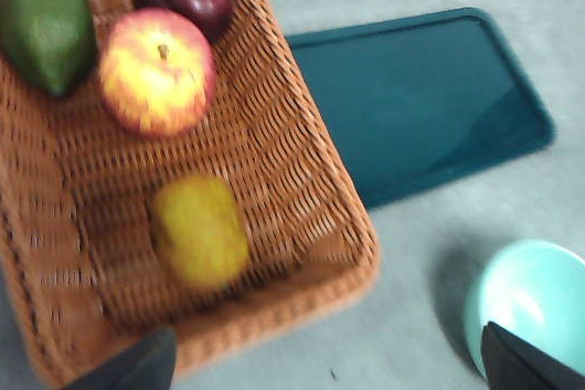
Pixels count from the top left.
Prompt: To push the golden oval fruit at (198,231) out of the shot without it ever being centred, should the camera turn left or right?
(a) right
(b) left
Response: a

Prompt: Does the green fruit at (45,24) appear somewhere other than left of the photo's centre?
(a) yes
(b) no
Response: b

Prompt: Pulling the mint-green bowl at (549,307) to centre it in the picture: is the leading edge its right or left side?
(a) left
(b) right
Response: a

